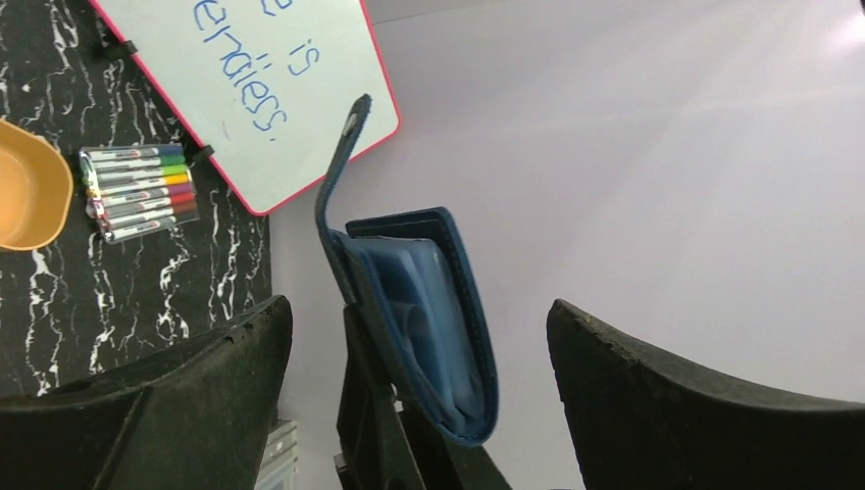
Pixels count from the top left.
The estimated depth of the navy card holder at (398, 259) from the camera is 135 mm.
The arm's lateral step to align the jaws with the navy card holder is 6 mm to the left.
